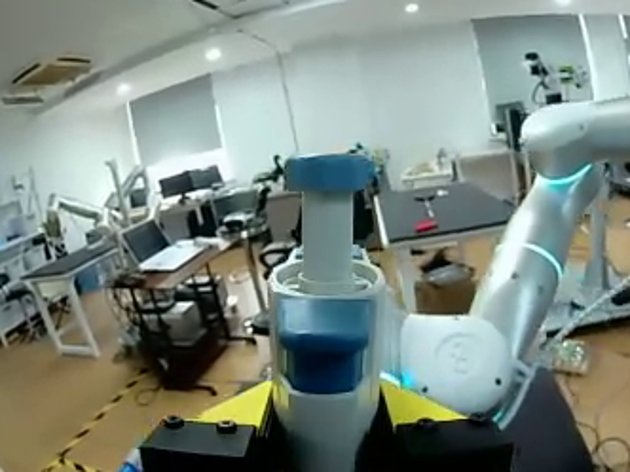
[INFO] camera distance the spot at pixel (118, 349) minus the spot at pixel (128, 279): 3 feet
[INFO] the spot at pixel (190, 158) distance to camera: 19 feet
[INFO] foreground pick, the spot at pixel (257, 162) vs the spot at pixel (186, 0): the spot at pixel (186, 0)
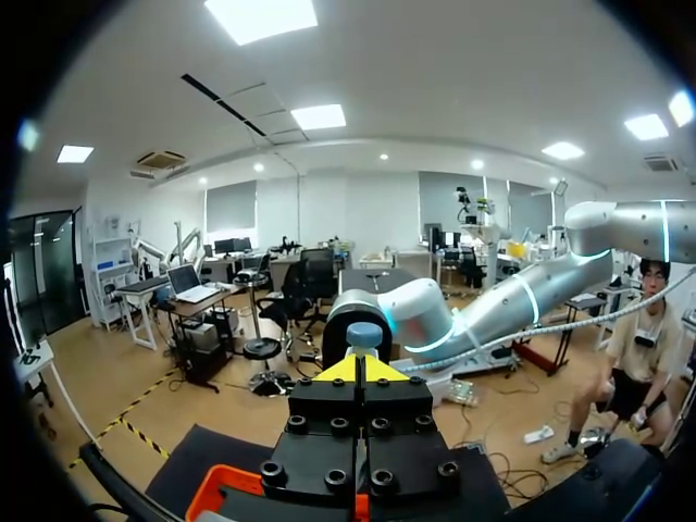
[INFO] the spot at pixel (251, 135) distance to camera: 8 feet
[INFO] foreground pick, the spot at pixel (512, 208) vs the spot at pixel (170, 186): the spot at pixel (170, 186)
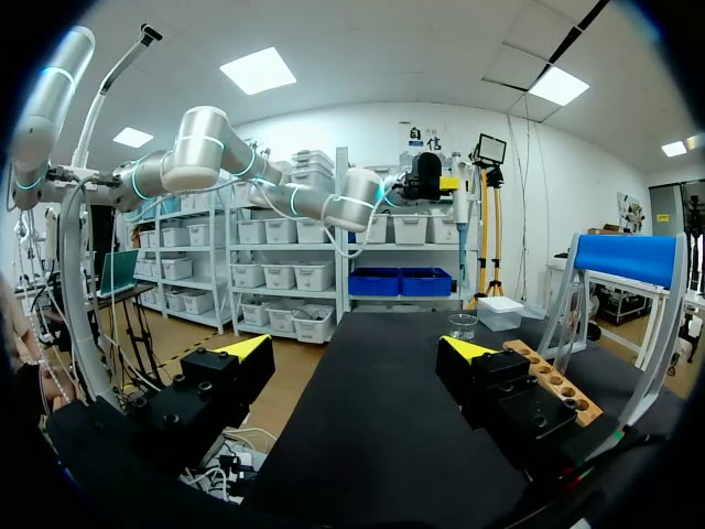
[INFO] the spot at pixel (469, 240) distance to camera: 7 feet
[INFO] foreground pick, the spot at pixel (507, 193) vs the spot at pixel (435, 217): the spot at pixel (435, 217)
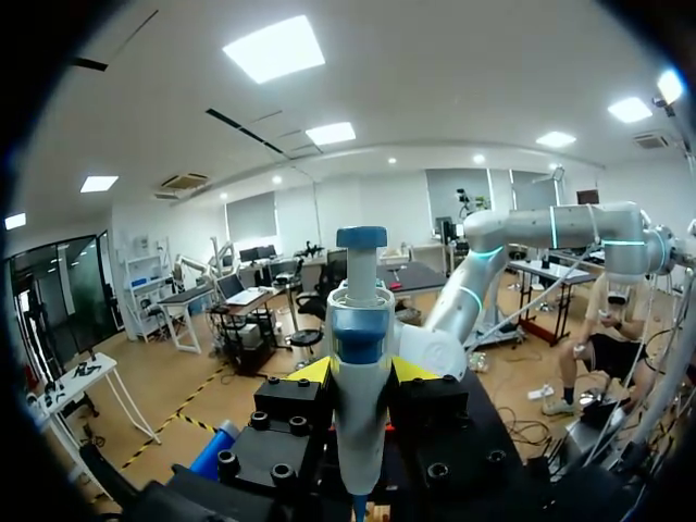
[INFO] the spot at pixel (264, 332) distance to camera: 9 feet
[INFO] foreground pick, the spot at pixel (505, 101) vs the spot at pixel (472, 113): the spot at pixel (505, 101)
